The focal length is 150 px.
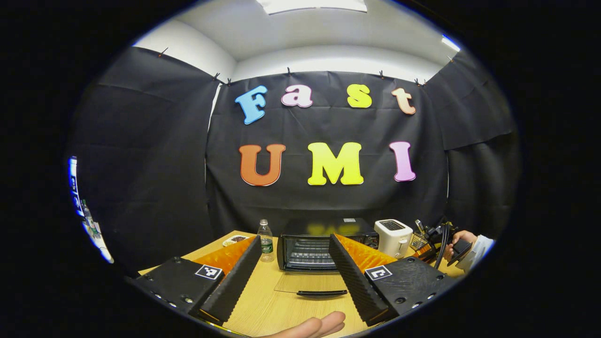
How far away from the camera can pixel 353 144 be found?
0.88 meters

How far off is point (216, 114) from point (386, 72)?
149.9cm

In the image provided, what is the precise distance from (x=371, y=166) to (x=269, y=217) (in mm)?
724

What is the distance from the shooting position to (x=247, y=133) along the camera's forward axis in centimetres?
95.1

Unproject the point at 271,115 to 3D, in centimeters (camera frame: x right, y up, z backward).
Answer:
(-18.5, 43.7, -95.2)

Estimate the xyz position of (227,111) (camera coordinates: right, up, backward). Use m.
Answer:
(-0.539, 0.517, -0.954)

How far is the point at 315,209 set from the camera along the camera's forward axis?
2.799 feet

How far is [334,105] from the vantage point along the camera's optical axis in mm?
922

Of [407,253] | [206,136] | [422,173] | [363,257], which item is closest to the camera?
[363,257]

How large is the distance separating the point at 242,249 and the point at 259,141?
0.92 m

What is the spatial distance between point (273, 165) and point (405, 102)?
1102 mm

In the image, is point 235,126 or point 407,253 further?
point 235,126

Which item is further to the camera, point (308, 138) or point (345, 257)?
point (308, 138)

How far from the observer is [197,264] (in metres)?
0.06

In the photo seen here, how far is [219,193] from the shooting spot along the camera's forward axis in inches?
35.79

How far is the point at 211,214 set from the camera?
0.86 meters

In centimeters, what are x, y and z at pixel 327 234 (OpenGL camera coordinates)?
(8.9, -22.0, -42.6)

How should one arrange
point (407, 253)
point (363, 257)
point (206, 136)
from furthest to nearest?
1. point (206, 136)
2. point (407, 253)
3. point (363, 257)

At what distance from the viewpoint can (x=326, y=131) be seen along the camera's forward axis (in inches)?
36.19

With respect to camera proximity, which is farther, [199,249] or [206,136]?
[206,136]

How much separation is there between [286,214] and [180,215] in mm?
669

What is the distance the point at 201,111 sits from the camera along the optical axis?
809 millimetres

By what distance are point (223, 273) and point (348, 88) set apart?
120.3 centimetres
